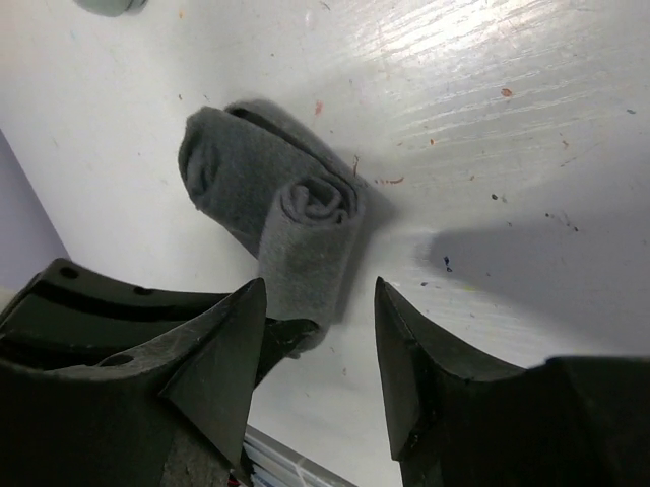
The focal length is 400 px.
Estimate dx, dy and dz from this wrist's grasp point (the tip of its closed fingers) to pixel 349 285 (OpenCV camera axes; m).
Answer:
(0.013, 0.003, 0.044)

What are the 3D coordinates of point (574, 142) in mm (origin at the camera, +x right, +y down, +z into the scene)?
(64, -26, 105)

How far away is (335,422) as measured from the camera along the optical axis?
0.861 ft

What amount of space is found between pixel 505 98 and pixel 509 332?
81 mm

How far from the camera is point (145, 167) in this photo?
0.290 meters

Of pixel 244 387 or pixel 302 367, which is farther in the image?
pixel 302 367

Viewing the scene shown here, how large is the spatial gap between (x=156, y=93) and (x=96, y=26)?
0.067m

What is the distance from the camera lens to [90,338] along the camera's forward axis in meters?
0.159

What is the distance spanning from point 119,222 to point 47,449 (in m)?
0.383

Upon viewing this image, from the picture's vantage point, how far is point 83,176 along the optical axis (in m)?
0.396

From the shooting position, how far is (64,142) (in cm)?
39.0

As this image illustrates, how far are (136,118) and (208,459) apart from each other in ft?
0.808

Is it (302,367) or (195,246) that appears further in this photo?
(195,246)

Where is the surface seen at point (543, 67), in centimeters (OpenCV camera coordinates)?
(5.5, -4.5, 10.3)

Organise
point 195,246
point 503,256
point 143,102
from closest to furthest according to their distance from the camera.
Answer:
point 503,256
point 143,102
point 195,246

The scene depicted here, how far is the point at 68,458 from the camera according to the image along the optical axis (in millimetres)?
47

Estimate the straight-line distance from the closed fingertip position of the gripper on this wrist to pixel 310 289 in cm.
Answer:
2.0

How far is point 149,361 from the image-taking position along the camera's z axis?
0.075 metres

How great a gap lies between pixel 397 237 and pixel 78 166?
14.60 inches

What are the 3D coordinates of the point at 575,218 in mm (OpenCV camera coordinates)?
(69, -6, 113)

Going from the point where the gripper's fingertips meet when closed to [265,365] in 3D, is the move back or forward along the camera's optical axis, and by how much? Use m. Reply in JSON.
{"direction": "forward", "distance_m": 0.040}

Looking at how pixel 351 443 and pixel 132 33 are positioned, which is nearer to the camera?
pixel 132 33

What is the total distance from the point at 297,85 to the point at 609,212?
0.119 metres

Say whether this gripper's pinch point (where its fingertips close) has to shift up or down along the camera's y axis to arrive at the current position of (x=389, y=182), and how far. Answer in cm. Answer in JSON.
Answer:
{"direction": "up", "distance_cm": 4.1}

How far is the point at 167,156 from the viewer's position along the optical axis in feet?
0.856

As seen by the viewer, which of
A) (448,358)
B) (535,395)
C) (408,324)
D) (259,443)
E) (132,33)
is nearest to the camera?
(535,395)

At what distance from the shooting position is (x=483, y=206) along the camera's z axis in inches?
5.12
